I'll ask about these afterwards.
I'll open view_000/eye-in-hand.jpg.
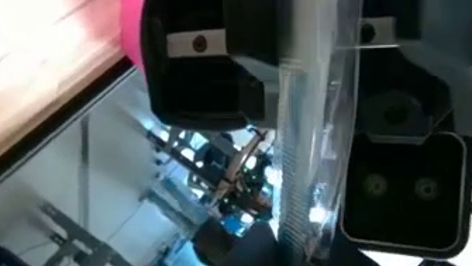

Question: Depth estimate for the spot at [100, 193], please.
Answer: 3.80 m

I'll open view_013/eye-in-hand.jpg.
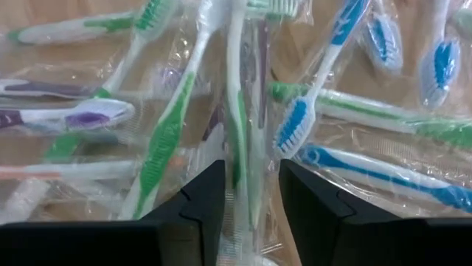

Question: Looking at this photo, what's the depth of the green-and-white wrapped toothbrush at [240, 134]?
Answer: 0.11 m

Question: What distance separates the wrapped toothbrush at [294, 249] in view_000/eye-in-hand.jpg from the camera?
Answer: 0.09 m

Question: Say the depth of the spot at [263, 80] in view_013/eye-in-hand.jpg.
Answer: 0.12 m

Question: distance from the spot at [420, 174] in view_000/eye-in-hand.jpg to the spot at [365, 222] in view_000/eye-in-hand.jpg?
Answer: 0.03 m

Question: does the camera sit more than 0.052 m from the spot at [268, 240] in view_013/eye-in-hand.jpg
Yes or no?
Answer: yes

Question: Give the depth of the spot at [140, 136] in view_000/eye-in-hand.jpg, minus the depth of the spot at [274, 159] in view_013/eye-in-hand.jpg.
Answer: 3.70 m

